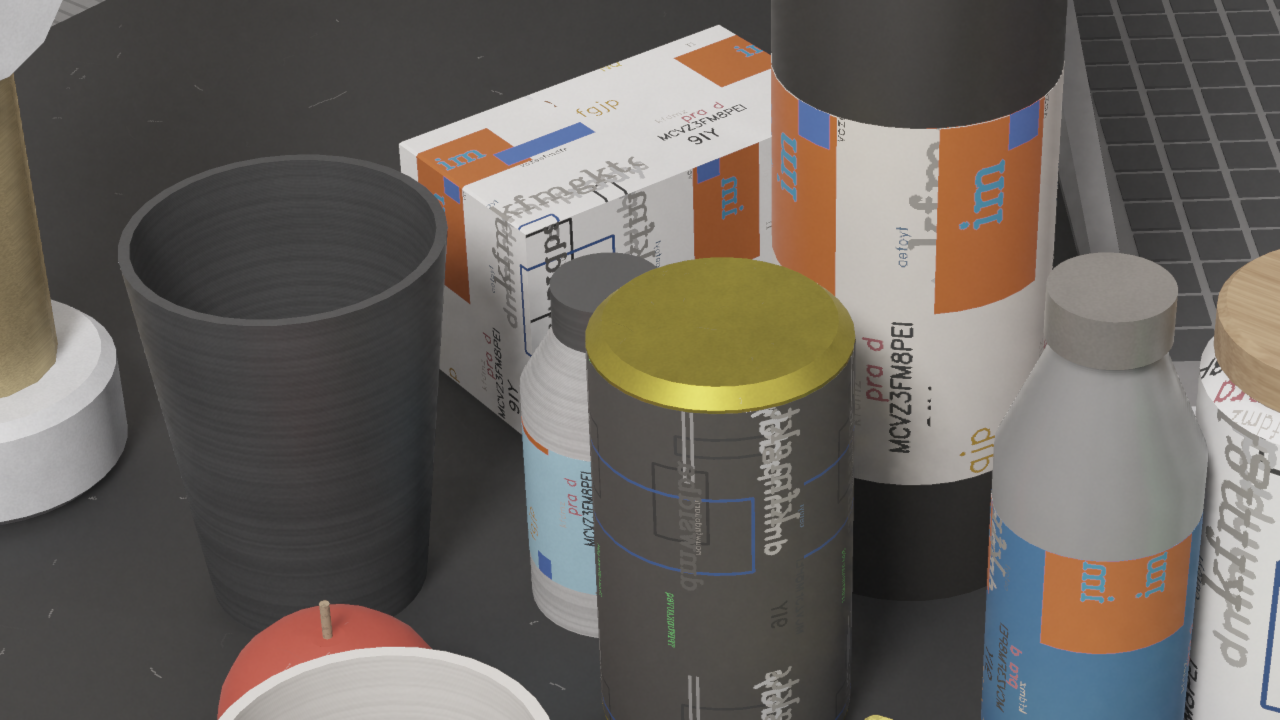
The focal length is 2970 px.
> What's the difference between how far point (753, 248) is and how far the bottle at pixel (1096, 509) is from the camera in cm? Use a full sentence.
The distance from the camera to point (753, 248) exceeds that to the bottle at pixel (1096, 509) by 22.3 cm.
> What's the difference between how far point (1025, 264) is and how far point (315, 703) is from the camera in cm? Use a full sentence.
The distance from the camera to point (1025, 264) exceeds that to point (315, 703) by 11.3 cm.
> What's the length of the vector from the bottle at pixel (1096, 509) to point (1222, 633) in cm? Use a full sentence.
The actual distance between the bottle at pixel (1096, 509) and point (1222, 633) is close to 6.5 cm.
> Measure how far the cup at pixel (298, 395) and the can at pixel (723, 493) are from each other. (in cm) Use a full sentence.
The distance from the cup at pixel (298, 395) to the can at pixel (723, 493) is 12.1 cm.
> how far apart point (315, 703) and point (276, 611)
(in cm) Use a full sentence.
The real-world distance between point (315, 703) and point (276, 611) is approximately 15.1 cm.
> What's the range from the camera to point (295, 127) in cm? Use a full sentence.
The distance from the camera to point (295, 127) is 106.1 cm.
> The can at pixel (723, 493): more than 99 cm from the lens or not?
no
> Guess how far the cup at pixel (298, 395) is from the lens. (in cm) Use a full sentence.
From where the picture was taken, the cup at pixel (298, 395) is about 76.2 cm away.
